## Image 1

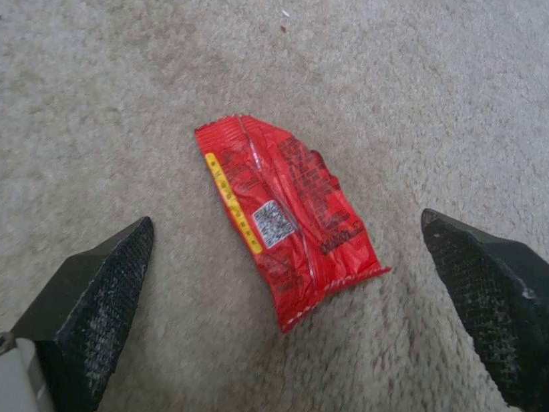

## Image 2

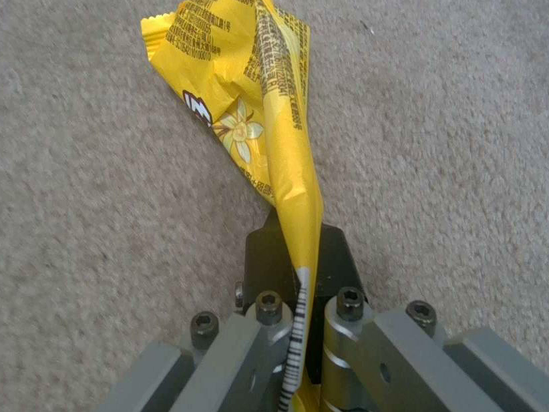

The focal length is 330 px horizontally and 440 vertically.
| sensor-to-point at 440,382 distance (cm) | 6.6 |
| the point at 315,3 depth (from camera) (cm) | 19.6 |
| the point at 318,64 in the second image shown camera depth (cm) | 18.5 |
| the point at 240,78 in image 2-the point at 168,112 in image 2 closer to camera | point at 240,78 in image 2 |
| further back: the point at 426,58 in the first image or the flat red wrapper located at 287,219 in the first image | point at 426,58 in the first image |
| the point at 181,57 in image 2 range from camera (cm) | 15.2 |
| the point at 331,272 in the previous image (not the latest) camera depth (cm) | 13.8 |
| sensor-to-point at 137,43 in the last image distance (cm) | 17.5 |
